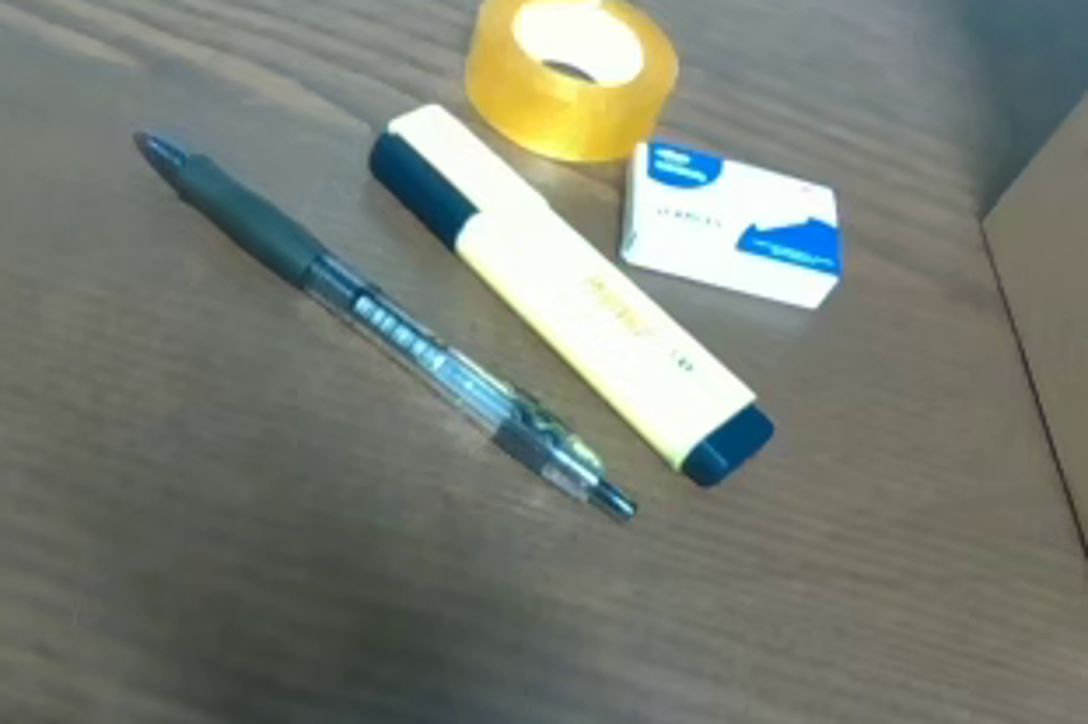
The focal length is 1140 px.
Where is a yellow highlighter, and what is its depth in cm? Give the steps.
Pixel: (599, 320)
Endpoints: (394, 119), (745, 461)
Size in pixels = √((745 − 394)² + (461 − 119)²) = 490 px
Actual size ≈ 11.6 cm
Depth = focal length × actual size ÷ size in pixels = 1140 × 11.6 ÷ 490 = 27.0 cm
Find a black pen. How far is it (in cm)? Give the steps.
Pixel: (274, 239)
Endpoints: (138, 139), (631, 508)
Size in pixels = √((631 − 138)² + (508 − 139)²) = 616 px
Actual size ≈ 14.3 cm
Depth = focal length × actual size ÷ size in pixels = 1140 × 14.3 ÷ 616 = 26.5 cm
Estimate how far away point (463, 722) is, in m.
0.21
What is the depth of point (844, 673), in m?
0.23
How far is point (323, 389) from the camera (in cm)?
24.5
